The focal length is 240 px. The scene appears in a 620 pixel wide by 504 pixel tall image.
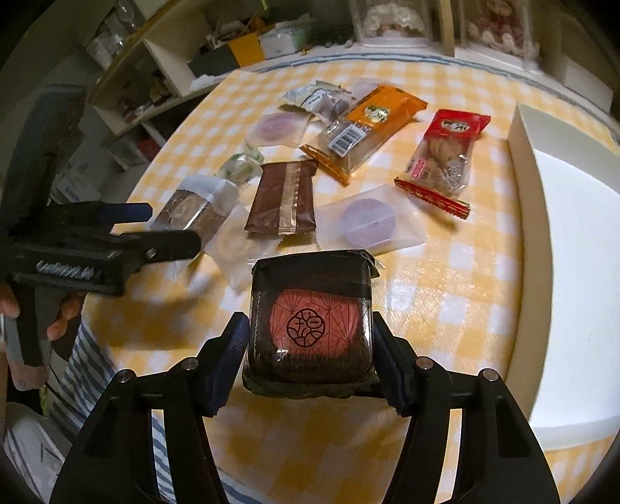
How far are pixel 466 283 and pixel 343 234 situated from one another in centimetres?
9.2

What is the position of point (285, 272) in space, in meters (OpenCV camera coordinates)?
(-0.009, 0.008, 0.111)

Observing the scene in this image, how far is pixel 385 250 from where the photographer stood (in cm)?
15.1

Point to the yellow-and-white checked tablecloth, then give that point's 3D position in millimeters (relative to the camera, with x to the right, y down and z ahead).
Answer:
(445, 290), at (88, 23, 128)

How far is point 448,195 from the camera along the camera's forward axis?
132 mm

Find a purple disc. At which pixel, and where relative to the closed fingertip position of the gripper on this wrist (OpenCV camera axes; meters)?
(368, 225), offset (0.044, -0.057, 0.032)

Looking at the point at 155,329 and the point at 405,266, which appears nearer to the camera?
the point at 405,266

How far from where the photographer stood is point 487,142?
152 mm

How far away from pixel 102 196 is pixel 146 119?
2.721 ft

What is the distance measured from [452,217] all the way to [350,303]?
0.352ft

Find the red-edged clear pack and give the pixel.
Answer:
(441,155)

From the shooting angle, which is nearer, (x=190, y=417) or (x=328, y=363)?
(x=190, y=417)

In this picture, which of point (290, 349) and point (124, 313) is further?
point (124, 313)

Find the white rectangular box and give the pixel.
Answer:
(573,271)

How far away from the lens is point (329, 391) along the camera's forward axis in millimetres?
90

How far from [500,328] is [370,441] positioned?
0.345 feet

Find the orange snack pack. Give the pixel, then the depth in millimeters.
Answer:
(368, 124), 167 millimeters

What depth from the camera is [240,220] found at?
0.196 metres

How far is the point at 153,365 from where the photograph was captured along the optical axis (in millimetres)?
159

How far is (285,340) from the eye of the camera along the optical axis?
0.095 metres

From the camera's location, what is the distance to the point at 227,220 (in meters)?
0.201

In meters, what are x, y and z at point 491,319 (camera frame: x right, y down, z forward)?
(0.118, 0.041, 0.111)
